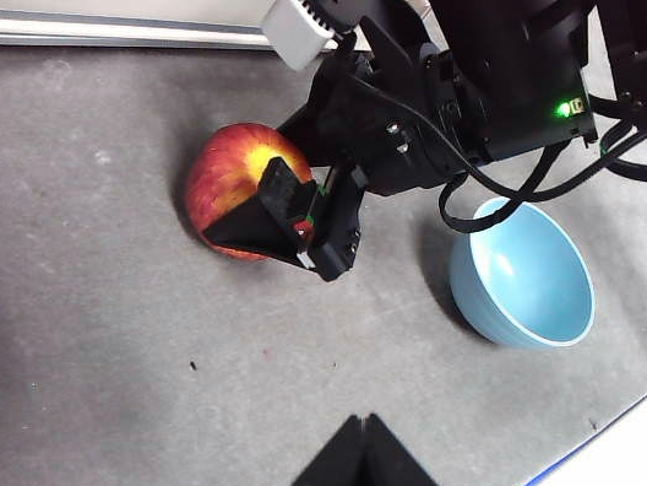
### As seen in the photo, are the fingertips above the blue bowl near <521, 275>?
No.

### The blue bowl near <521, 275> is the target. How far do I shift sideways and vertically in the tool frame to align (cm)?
13.3 cm right, 7.9 cm down.

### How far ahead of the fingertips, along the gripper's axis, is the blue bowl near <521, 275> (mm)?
346 mm.

